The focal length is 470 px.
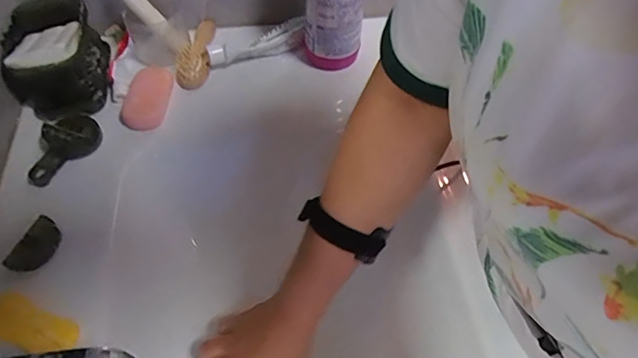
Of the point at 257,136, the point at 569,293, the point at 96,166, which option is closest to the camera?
the point at 569,293

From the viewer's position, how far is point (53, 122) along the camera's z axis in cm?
55.9

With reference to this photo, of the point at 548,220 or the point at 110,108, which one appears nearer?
the point at 548,220

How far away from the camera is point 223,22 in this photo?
0.682 metres

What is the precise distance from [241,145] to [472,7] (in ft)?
1.313

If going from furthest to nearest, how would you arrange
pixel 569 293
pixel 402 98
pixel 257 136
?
1. pixel 257 136
2. pixel 402 98
3. pixel 569 293

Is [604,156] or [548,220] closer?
[604,156]

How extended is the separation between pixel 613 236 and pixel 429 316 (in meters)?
0.382

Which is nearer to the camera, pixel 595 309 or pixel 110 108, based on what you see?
pixel 595 309

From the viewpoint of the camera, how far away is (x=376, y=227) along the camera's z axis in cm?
41.5

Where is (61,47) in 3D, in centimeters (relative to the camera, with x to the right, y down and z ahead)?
(-28.0, -14.3, 52.4)

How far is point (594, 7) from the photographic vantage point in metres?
0.168

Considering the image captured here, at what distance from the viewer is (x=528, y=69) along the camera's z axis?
193 mm

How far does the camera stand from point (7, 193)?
500mm

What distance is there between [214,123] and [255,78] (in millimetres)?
85

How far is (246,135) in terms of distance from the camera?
60.0cm

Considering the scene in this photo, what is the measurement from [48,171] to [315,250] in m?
0.317

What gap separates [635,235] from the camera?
0.547ft

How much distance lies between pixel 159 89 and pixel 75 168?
0.135 meters

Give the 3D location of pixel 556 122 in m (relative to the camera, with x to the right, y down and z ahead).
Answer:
(0.094, -0.022, 0.185)

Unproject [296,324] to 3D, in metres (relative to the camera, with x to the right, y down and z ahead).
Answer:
(-0.021, 0.132, 0.430)

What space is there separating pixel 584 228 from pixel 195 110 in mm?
498

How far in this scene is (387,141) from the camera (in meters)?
0.369
